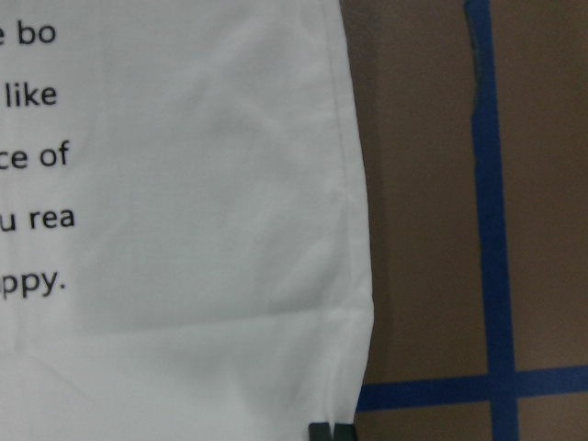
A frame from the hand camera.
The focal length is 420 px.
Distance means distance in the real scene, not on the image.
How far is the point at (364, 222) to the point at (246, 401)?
~7.7 cm
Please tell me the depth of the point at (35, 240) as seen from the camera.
~15.6 cm
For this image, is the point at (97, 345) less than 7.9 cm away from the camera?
no
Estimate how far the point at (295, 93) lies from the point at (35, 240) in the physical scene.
~11.0 cm
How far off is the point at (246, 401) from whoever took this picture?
~15.2 cm
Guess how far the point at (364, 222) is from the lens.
~15.4 cm
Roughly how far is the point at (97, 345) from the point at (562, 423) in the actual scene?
~17.6 cm
